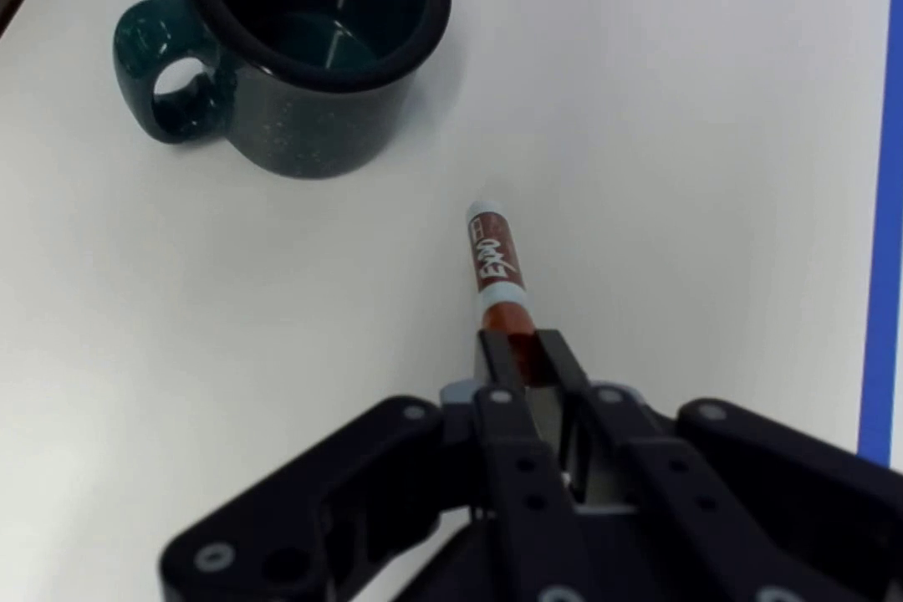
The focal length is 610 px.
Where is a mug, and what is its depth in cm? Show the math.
Position in the image: (298, 90)
Edge pixels: (121, 89), (408, 89)
Size in pixels = 408 − 121 = 287 px
True size ≈ 11.4 cm
Depth = focal length × true size / size in pixels = 610 × 11.4 / 287 = 24.2 cm
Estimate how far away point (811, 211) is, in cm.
38.3
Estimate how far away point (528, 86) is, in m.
0.355
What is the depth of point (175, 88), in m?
0.302
